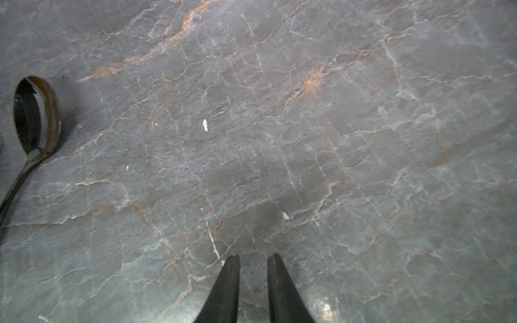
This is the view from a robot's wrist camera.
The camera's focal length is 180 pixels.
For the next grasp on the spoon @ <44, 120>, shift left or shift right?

left

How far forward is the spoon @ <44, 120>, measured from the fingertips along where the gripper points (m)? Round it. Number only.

0.06

